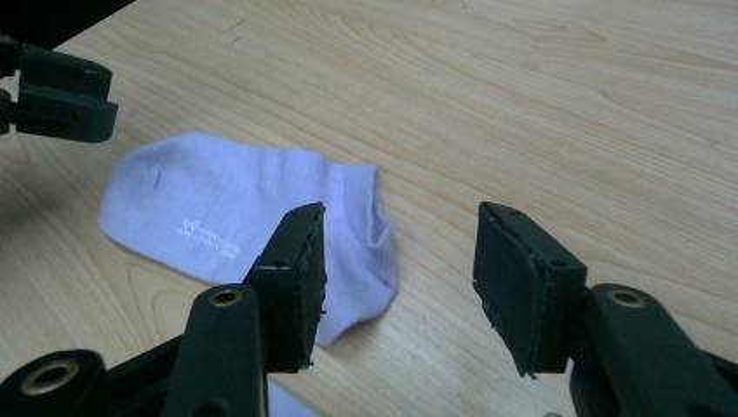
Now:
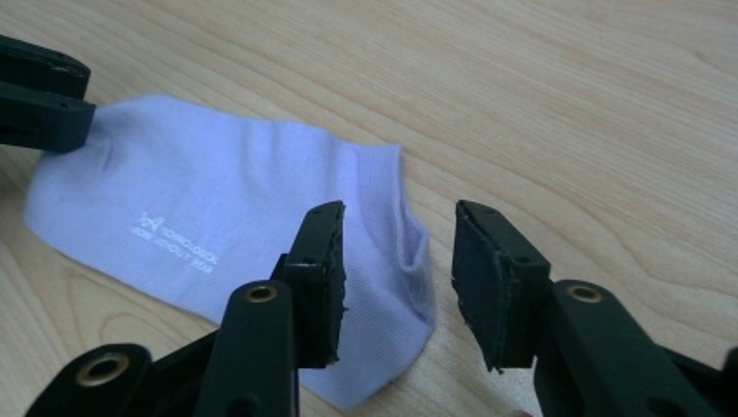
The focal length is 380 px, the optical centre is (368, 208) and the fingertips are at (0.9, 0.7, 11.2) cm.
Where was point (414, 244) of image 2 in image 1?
[380, 231]
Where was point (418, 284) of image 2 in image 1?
[381, 257]
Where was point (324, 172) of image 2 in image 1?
[319, 185]
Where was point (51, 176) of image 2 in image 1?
[117, 193]
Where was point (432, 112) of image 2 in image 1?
[402, 140]
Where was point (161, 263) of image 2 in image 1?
[197, 252]
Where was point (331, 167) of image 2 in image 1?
[324, 181]
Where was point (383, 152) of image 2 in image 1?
[363, 169]
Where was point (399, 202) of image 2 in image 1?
[371, 203]
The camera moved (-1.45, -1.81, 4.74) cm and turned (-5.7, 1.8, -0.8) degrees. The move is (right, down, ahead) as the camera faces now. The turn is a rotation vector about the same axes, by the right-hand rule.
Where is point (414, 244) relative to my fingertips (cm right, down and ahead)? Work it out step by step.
Match in image 1: (380, 231)
Lens distortion: small
Corrected for the turn = (380, 231) rotated by (5.7, -1.8, 0.8) degrees = (368, 193)
Disparity in y = 193 − 244 = -51 px
Pixels from centre = 193 − 208 = -15 px
Depth = (focal length × move down − pixels from centre × move ahead) / disparity = (380 × (-1.81) − (-15) × 4.74) / (-51) = (-687.8 − (-71.1)) / (-51) = -616.7 / (-51) = 12.1 cm
Right of the camera = (x − centre x) × depth / focal length = (414 − 368) × 12.1 / 380 = 1.5 cm
Down from the camera = (y − centre y) × depth / focal length = (244 − 208) × 12.1 / 380 = 1.1 cm
Offset = (right, down, depth) − fingertips = (1.5, 1.1, 12.1) − (0.9, 0.7, 11.2) = (0.6, 0.4, 0.9) cm
Between the fingers? maybe
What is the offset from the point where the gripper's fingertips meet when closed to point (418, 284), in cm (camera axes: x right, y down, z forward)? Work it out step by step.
Match in image 1: (381, 257)
Lens distortion: small
Corrected for the turn = (381, 257) rotated by (5.7, -1.8, 0.8) degrees = (369, 219)
Disparity in y = 219 − 284 = -65 px
Pixels from centre = 219 − 208 = 11 px
Depth = (focal length × move down − pixels from centre × move ahead) / disparity = (380 × (-1.81) − 11 × 4.74) / (-65) = (-687.8 − 52.14) / (-65) = -739.94 / (-65) = 11.4 cm
Right of the camera = (x − centre x) × depth / focal length = (418 − 368) × 11.4 / 380 = 1.5 cm
Down from the camera = (y − centre y) × depth / focal length = (284 − 208) × 11.4 / 380 = 2.3 cm
Offset = (right, down, depth) − fingertips = (1.5, 2.3, 11.4) − (0.9, 0.7, 11.2) = (0.6, 1.6, 0.2) cm
Between the fingers? maybe
